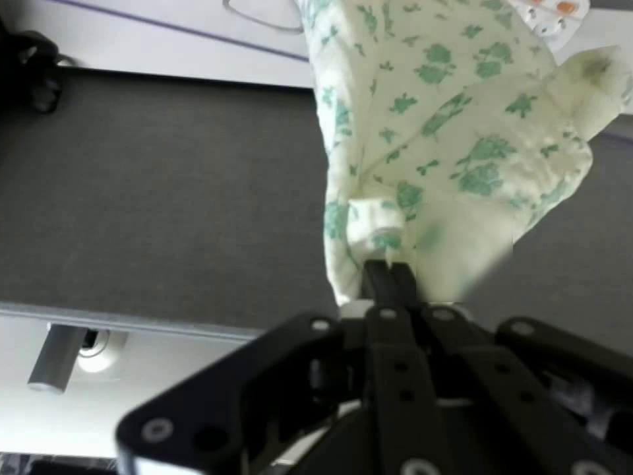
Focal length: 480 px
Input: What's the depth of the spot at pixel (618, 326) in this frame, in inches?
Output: Roughly 22.5 inches.
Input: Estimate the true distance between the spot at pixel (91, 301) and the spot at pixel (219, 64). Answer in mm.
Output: About 410 millimetres, straight-line.
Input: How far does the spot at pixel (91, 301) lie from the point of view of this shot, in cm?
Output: About 54.6 centimetres.
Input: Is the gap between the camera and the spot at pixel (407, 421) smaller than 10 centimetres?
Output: Yes
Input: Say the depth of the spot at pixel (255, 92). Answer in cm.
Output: Somewhere near 78.5 centimetres.
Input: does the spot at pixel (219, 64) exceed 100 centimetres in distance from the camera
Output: No
